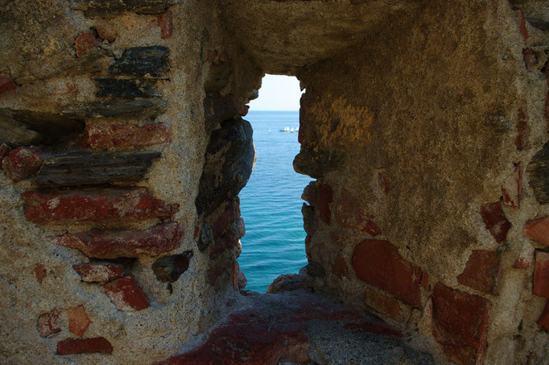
> What distance separates the red brick near (95,205) from the camera in cm? A rough figure will do. Write numbers in words.
ninety-seven centimetres
> The red brick near (95,205) or the dark slate stone near (95,168) bigger?
the red brick
> What's the 3D distance the red brick near (95,205) to the dark slate stone near (95,168) in cm? A rough figure will do. Write numbers in words.
seven centimetres
